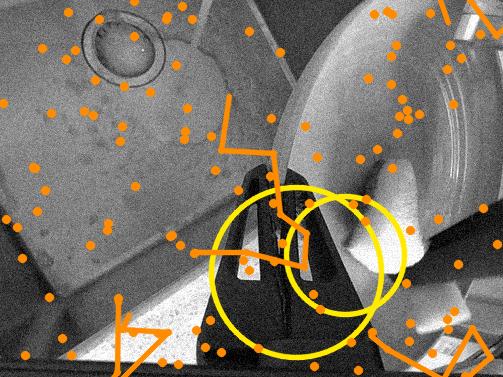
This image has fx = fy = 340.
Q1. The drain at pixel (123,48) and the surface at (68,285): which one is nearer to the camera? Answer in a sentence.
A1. Of the two, the drain at pixel (123,48) and the surface at (68,285), the one nearest the camera is the surface at (68,285).

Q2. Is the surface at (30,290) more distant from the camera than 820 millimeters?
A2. no

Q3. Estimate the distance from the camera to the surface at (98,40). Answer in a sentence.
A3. The surface at (98,40) appears at a camera distance of 462 millimeters.

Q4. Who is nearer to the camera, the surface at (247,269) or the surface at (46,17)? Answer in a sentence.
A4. Comparing the surface at (247,269) with the surface at (46,17), the nearer to the camera is the surface at (247,269).

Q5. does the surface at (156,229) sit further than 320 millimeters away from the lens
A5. yes

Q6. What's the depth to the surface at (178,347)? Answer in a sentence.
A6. From the look of it, the surface at (178,347) is 263 millimeters from the camera.

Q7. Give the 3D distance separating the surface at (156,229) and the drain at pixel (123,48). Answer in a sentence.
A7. Measured in 3D, the distance from the surface at (156,229) to the drain at pixel (123,48) is 262 millimeters.

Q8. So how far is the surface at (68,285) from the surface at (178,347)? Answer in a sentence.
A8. The vector from the surface at (68,285) to the surface at (178,347) has a length of 221 millimeters.

